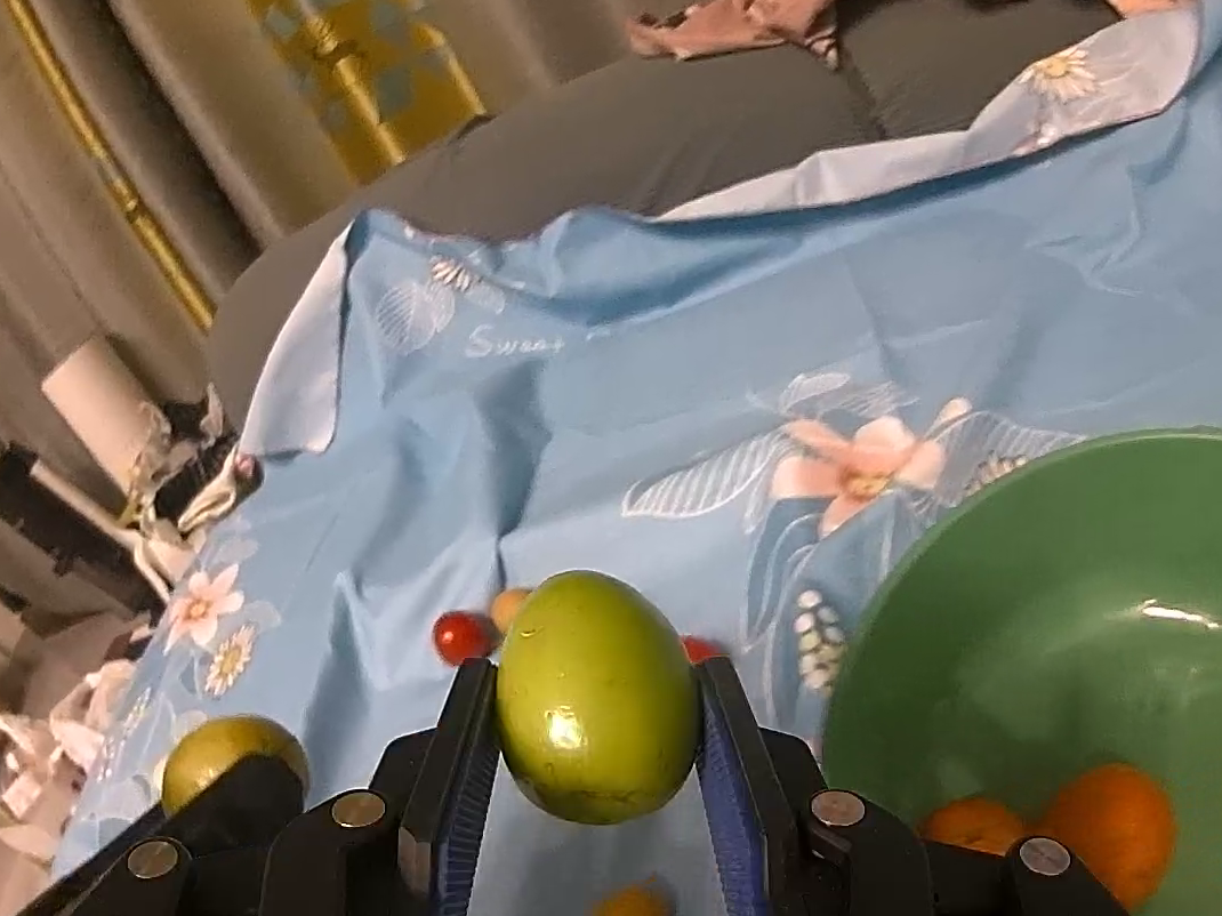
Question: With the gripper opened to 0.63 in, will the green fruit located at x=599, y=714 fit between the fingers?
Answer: No

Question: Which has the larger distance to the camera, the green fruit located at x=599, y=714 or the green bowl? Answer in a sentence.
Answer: Looking at the green fruit located at x=599, y=714 and the green bowl, the one further back is the green bowl.

